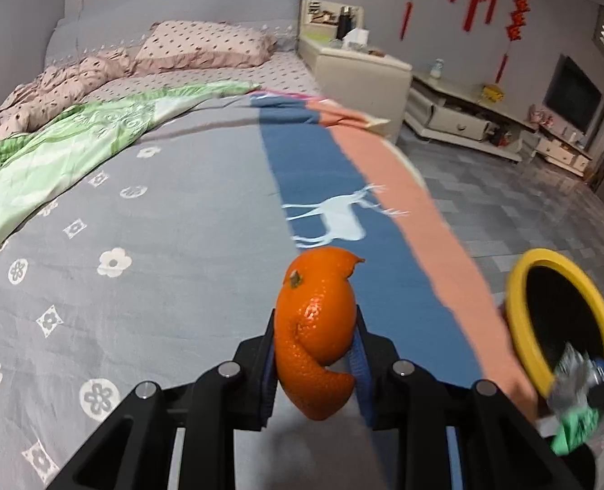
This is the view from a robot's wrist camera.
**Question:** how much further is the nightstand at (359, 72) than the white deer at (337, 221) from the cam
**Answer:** 686 mm

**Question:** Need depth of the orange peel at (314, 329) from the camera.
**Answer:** 86 mm

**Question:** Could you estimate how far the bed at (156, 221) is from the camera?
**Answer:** 330 mm

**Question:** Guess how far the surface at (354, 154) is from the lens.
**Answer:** 455 mm

